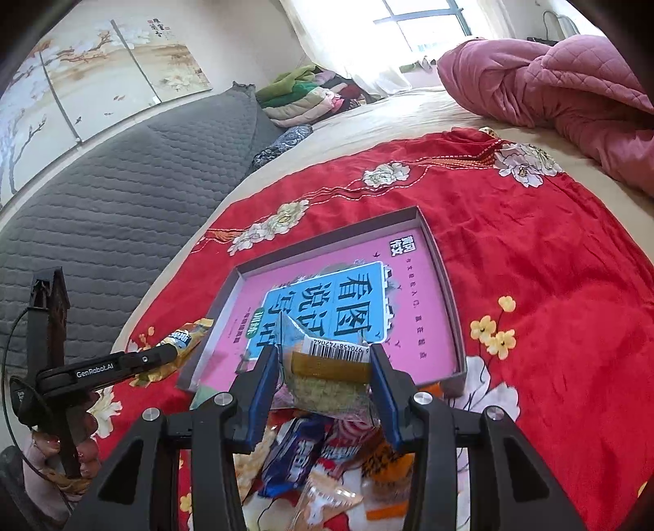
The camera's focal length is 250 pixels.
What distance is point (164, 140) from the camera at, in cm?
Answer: ~78.8 centimeters
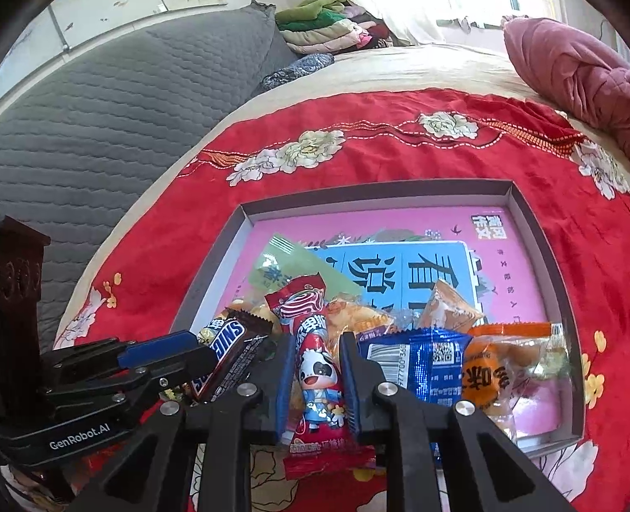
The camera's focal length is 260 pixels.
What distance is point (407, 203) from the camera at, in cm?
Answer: ~23.7 centimeters
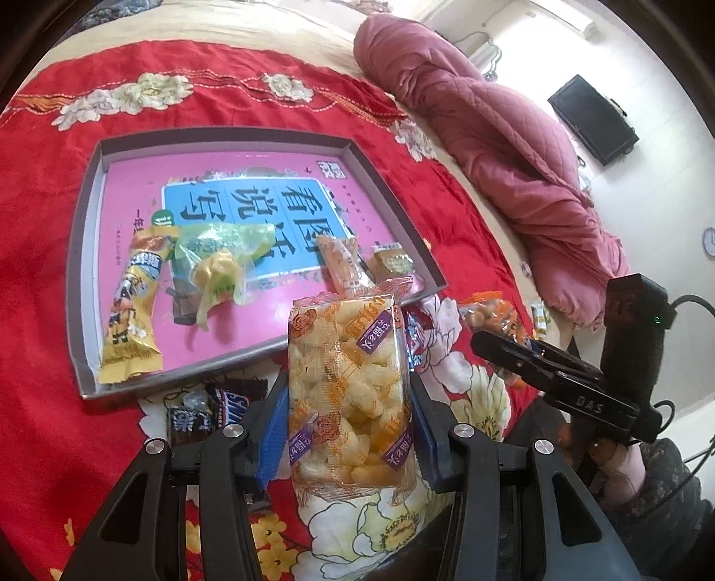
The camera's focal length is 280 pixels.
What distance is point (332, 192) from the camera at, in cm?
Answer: ~28.5 centimeters
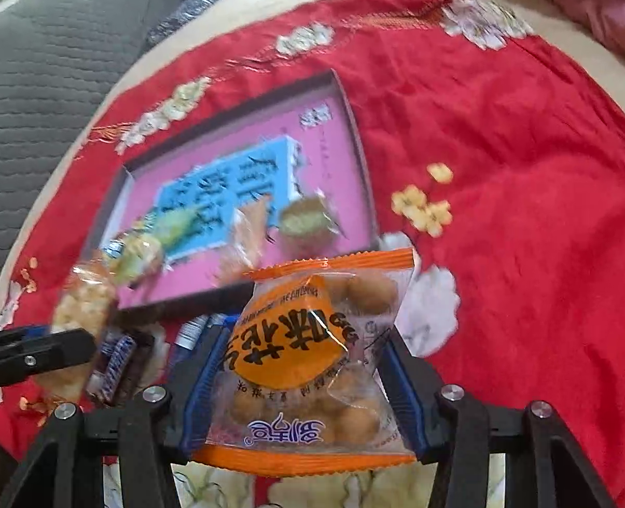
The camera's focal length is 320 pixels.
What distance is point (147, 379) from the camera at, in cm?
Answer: ~21.2 centimeters
